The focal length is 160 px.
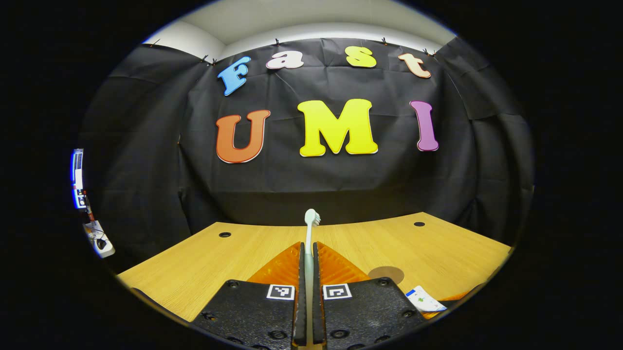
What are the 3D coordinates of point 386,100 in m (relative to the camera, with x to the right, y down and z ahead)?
(0.382, -0.449, 0.615)

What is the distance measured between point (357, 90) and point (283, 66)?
41.7 centimetres

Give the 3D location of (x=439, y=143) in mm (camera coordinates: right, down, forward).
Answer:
(654, -206, 562)

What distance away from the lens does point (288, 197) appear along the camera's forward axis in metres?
0.63

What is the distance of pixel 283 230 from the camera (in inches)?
23.24

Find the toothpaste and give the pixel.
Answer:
(424,299)

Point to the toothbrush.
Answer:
(309, 217)

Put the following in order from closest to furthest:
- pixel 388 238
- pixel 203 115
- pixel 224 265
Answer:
pixel 224 265
pixel 388 238
pixel 203 115

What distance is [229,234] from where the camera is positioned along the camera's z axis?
53.0cm

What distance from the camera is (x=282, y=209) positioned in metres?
0.64

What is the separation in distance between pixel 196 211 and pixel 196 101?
703 millimetres

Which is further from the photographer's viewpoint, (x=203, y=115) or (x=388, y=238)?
(x=203, y=115)

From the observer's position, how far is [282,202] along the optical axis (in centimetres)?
63.3

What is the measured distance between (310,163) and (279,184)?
16.2cm

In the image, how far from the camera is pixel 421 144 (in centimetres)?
58.5

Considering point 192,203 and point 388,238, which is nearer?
point 388,238

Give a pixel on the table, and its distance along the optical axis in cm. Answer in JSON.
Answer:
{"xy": [205, 262], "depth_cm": 31.1}

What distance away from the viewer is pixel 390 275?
0.27 m

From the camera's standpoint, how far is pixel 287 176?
629 mm

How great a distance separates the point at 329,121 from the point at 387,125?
27.7cm

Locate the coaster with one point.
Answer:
(387,274)
